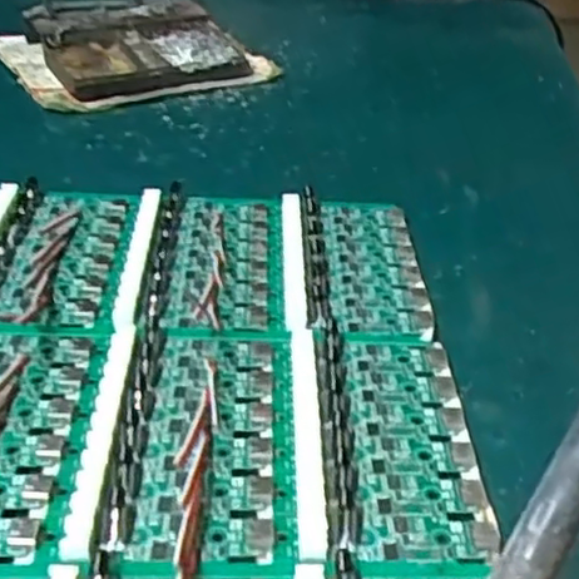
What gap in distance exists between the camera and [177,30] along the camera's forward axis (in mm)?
538

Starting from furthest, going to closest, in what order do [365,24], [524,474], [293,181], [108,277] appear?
[365,24] → [293,181] → [108,277] → [524,474]

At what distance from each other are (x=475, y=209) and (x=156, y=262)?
160 mm

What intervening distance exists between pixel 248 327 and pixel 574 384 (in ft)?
0.397

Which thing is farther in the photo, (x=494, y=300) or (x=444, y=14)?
(x=444, y=14)

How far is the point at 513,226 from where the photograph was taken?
0.391m

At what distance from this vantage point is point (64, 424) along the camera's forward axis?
0.263 metres

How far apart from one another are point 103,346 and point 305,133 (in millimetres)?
210

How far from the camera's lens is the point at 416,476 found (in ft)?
0.828

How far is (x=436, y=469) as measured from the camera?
10.10 inches

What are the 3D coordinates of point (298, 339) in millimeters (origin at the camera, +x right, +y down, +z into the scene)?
(4, 18, 302)

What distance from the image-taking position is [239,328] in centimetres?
30.9

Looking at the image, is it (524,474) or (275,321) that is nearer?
(524,474)

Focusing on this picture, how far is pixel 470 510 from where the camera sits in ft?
0.798

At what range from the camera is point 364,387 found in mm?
287

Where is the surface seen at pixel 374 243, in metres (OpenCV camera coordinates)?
(0.037, -0.020, 0.362)

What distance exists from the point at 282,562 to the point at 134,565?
0.129 ft

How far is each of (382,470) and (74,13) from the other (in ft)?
1.271

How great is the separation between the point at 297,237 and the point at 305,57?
23.6 cm

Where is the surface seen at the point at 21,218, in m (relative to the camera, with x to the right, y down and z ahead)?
(-0.114, -0.030, 0.358)

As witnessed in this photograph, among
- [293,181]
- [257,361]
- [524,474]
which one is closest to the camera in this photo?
[524,474]

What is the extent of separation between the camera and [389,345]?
306 mm

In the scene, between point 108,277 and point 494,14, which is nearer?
point 108,277
